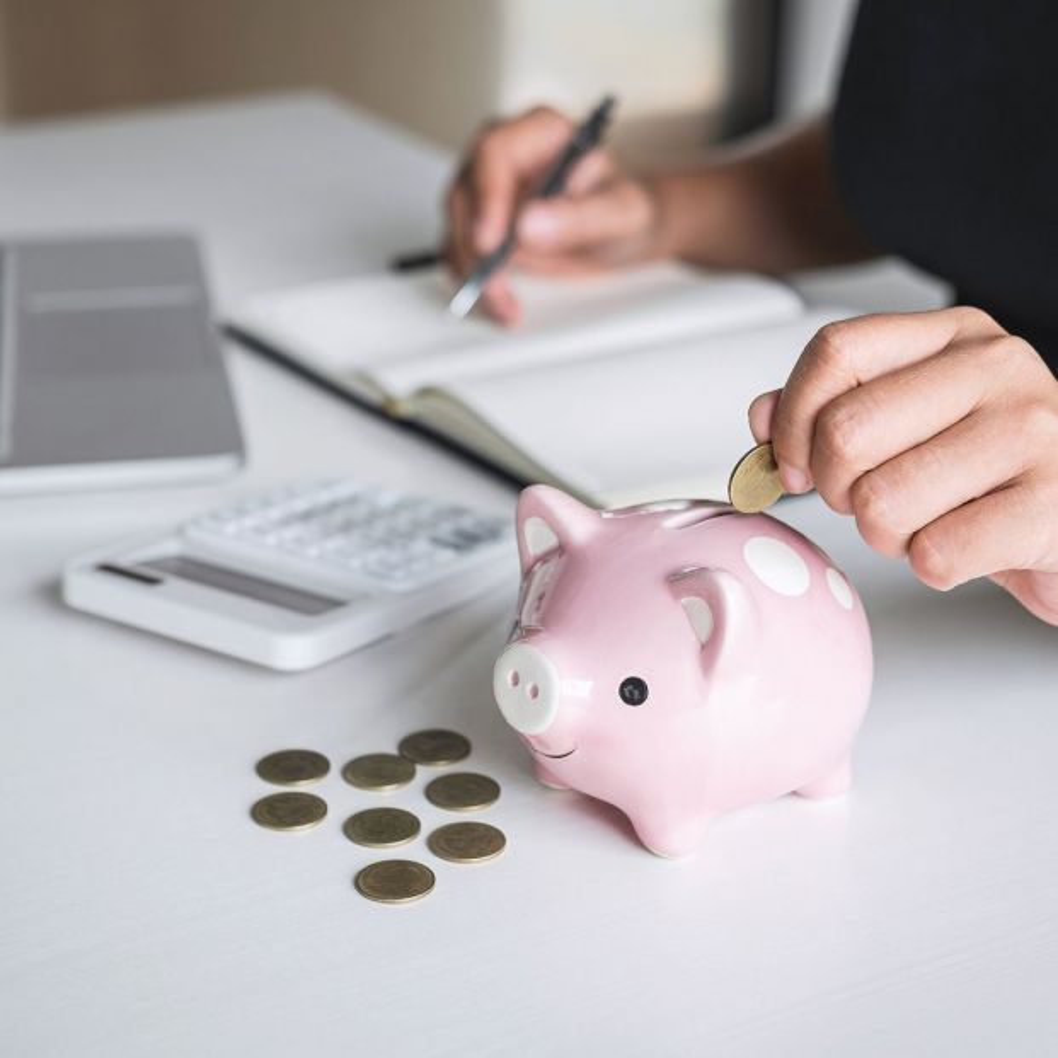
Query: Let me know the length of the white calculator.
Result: 14.4 centimetres
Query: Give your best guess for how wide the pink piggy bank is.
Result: 9.8 centimetres
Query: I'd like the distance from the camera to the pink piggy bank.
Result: 72.6 centimetres
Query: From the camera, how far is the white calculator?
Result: 86.2 centimetres
